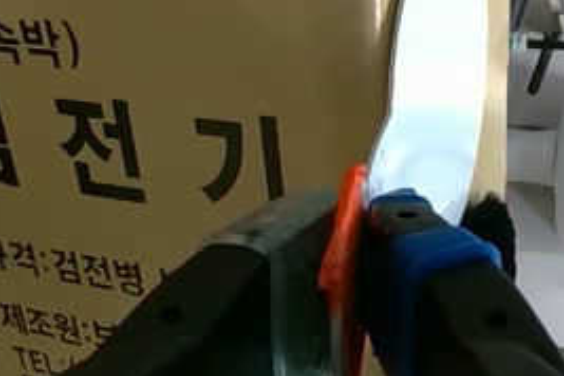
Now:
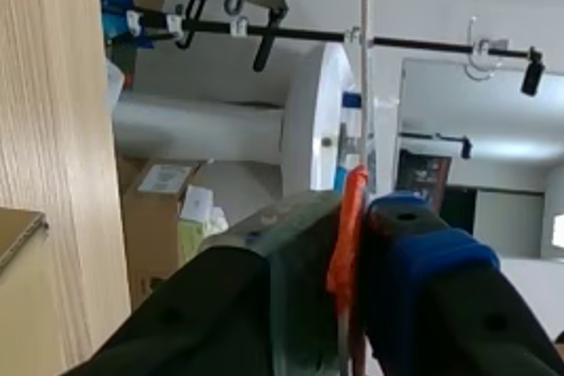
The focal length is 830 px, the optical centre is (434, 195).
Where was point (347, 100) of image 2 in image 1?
out of view
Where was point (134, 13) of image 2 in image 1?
hidden
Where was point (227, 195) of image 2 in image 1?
hidden
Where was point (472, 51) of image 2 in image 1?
out of view
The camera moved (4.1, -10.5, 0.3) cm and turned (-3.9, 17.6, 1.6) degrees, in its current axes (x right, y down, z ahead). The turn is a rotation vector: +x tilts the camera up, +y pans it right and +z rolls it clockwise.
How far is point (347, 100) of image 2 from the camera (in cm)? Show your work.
Match in image 1: out of view, so can't triangulate
Depth ≈ 247.6 cm
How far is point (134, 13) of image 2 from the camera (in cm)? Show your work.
Match in image 1: hidden, so can't triangulate
Depth ≈ 180.0 cm
